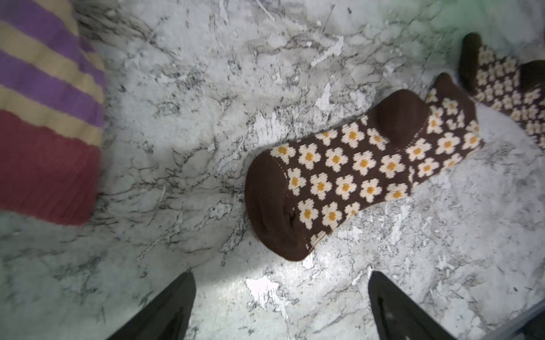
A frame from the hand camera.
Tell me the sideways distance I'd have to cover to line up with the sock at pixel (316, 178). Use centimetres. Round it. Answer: From here, 3 cm to the right.
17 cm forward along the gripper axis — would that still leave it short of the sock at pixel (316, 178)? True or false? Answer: False.
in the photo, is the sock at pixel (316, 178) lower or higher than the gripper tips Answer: The sock at pixel (316, 178) is higher in the photo.
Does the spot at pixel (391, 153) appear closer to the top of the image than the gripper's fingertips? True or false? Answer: True.
